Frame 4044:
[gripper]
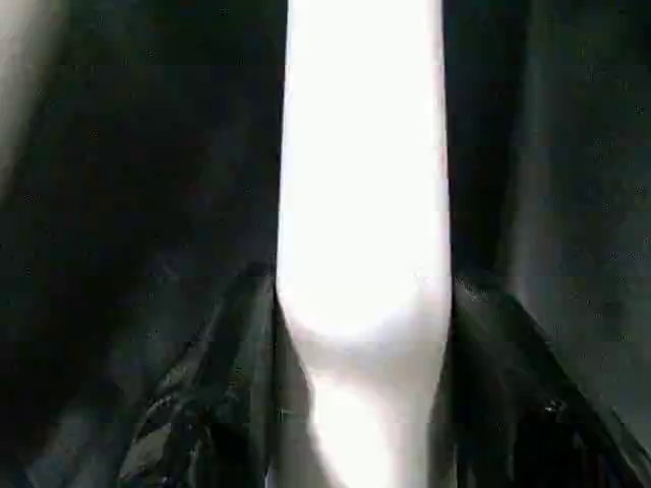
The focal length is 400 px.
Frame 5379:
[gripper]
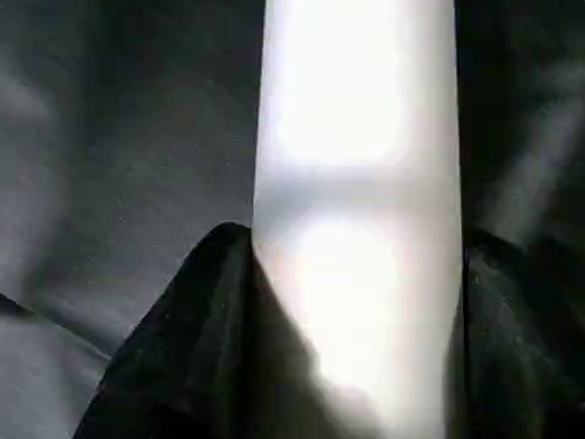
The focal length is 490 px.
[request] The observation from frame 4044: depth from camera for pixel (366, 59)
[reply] 0.103 metres or so.
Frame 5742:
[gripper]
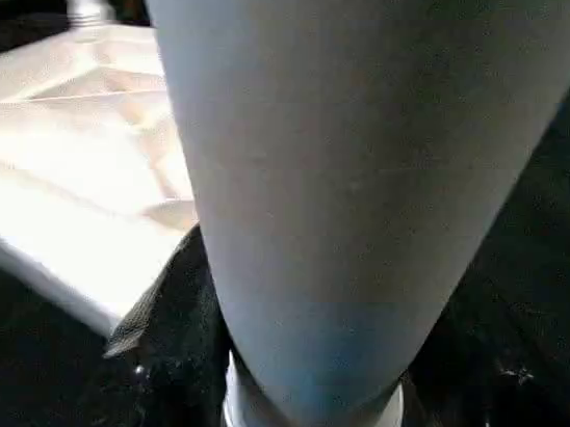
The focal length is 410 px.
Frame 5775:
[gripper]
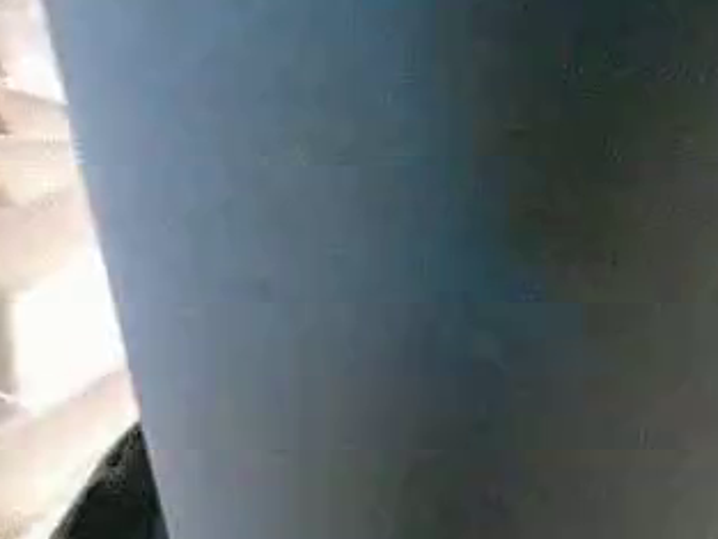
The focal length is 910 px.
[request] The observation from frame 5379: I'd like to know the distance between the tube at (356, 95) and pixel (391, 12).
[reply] Straight line: 0.019 metres.
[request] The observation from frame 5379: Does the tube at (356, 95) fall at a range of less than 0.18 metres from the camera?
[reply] yep
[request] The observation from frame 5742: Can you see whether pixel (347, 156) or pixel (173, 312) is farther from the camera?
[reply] Pixel (173, 312) is farther.
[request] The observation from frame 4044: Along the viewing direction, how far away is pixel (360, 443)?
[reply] Estimated at 0.084 metres.
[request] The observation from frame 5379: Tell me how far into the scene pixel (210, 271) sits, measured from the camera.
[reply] Maybe 0.080 metres.
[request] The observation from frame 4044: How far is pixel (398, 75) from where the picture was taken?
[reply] 0.101 metres, roughly.
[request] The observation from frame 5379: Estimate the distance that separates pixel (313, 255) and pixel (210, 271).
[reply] roughly 0.017 metres
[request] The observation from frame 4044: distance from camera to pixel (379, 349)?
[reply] Roughly 0.086 metres from the viewpoint.
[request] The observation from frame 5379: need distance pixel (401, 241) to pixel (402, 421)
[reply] About 0.028 metres apart.
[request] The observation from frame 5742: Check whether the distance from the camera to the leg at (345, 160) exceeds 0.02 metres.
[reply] yep
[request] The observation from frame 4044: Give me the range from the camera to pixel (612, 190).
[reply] About 0.185 metres from the camera.
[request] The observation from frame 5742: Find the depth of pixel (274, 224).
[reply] 0.053 metres, roughly.
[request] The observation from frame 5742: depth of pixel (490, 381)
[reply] Around 0.067 metres.
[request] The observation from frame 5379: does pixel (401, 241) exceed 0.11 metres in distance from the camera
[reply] nope
